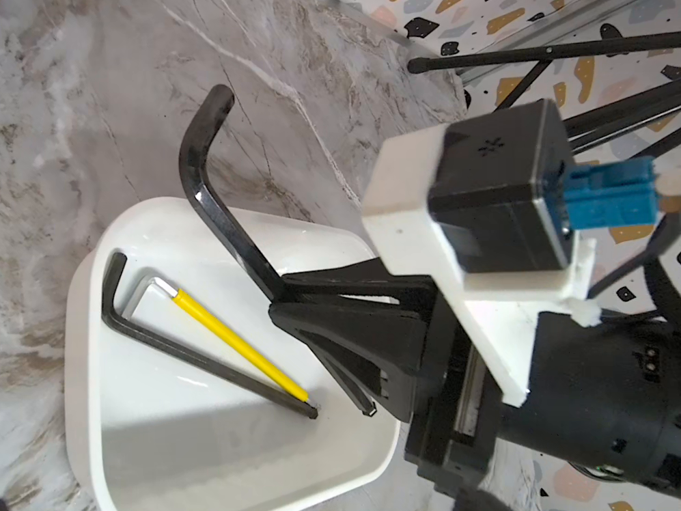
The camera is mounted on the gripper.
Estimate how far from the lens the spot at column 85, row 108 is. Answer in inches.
10.1 in
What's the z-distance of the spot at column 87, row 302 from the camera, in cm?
18.3 cm
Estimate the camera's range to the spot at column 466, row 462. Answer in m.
0.169 m
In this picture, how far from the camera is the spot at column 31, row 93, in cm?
23.1 cm
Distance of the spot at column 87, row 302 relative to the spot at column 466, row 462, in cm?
15.9 cm
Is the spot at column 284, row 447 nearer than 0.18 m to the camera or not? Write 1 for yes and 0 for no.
0
